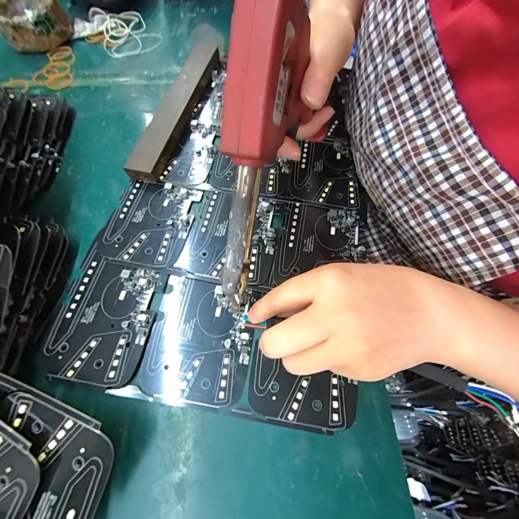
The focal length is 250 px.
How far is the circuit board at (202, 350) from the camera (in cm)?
19.4
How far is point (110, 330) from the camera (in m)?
0.196
